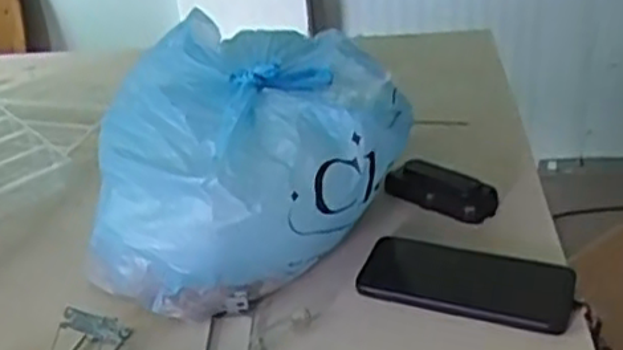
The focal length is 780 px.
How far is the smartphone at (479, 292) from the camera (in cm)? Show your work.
Edges: (364, 263), (574, 303)
True size across the line of sight ≈ 18.0 cm
Size in pixels = √((574 − 364)² + (303 − 263)²) = 214 px
Distance from the camera = focal length × true size / size in pixels = 780 × 18.0 / 214 = 65.6 cm
